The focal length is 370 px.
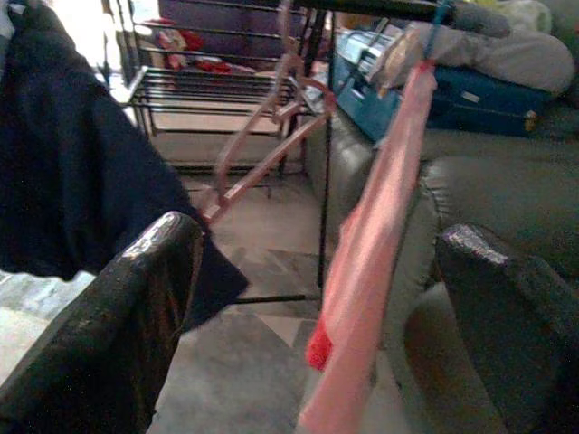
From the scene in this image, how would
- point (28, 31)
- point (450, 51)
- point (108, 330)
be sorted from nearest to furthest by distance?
1. point (108, 330)
2. point (28, 31)
3. point (450, 51)

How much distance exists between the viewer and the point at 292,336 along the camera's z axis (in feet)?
3.18

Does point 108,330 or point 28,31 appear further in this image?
point 28,31

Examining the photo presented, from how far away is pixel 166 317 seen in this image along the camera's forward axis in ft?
0.26

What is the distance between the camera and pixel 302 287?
3.723 ft

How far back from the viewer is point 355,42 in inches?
45.72

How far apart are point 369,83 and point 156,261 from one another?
1.08 m

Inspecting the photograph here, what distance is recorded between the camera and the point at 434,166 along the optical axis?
0.68 meters

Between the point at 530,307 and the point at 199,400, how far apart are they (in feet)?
2.88

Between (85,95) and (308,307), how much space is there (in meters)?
0.86

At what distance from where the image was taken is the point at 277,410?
0.81 meters

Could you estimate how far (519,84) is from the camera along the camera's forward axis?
895 mm

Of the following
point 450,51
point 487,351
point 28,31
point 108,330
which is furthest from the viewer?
point 450,51

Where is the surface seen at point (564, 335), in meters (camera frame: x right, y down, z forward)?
(0.046, 0.020, 0.061)

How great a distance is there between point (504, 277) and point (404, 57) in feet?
3.04

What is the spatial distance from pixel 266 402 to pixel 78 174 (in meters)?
0.69

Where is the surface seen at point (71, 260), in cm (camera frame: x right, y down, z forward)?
(-23.3, 4.9, 39.2)

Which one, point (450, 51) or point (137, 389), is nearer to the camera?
point (137, 389)

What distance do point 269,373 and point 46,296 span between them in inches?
25.30

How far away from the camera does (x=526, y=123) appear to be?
0.94m

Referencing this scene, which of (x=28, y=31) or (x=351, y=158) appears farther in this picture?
(x=351, y=158)

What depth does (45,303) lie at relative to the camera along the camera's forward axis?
0.98 m

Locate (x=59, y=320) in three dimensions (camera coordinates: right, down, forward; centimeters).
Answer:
(-3.8, 1.7, 6.0)
